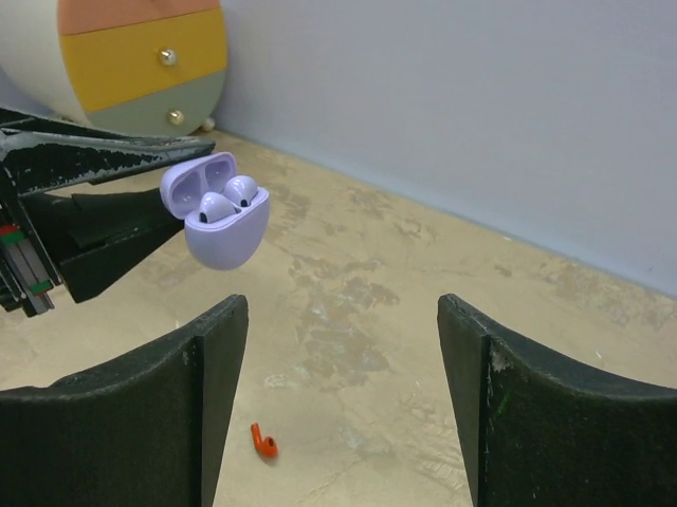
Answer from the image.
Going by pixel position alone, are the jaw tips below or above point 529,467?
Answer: Above.
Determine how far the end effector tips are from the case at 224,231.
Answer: 0.064 m.
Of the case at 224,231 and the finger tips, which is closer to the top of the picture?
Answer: The case at 224,231.
